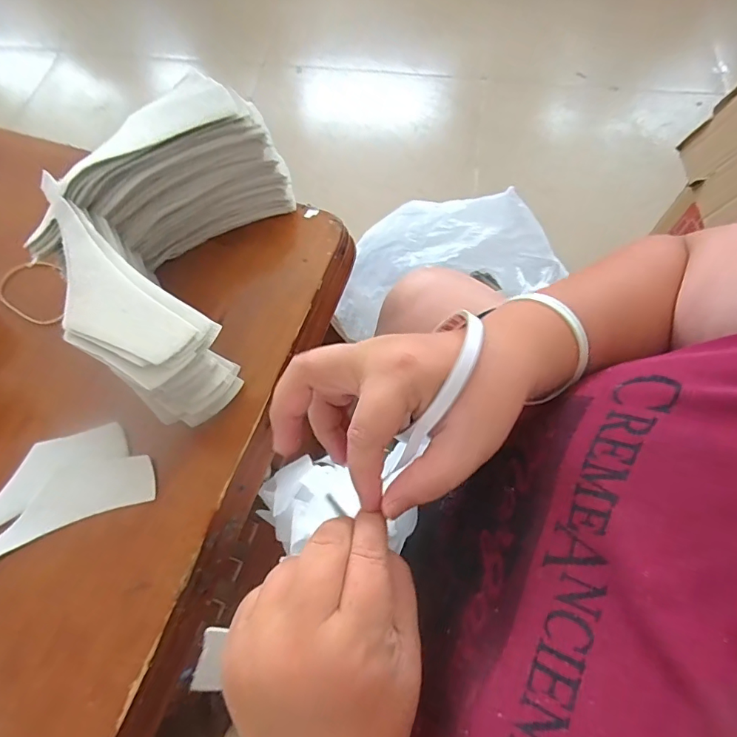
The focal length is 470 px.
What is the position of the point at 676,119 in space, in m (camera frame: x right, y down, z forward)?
(0.744, -0.601, 1.136)

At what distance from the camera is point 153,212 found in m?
0.448

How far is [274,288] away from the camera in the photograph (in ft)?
1.588

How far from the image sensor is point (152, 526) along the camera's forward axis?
390mm

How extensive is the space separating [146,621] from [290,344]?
0.258 m

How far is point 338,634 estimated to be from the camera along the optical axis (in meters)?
0.188

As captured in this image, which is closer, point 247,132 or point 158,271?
point 247,132

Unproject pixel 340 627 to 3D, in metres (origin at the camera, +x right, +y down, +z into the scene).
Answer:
(-0.011, 0.104, 0.189)

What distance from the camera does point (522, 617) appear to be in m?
0.208

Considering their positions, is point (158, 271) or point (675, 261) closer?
point (675, 261)

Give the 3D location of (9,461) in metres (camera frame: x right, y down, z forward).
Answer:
(-0.327, 0.085, 0.429)

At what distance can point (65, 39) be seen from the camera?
1.586m

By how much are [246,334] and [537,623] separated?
0.354 m

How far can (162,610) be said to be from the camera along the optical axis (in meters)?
0.367

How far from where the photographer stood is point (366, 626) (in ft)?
0.631

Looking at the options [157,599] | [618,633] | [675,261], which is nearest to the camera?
[618,633]

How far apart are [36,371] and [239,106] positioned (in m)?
0.323

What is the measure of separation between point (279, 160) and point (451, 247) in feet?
0.946

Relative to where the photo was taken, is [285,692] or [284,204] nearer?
[285,692]

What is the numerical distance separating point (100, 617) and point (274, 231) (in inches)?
15.26

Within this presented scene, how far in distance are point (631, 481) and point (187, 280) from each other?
1.429 feet

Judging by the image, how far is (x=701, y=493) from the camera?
0.185 meters

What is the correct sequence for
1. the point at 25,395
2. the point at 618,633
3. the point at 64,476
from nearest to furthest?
the point at 618,633
the point at 64,476
the point at 25,395
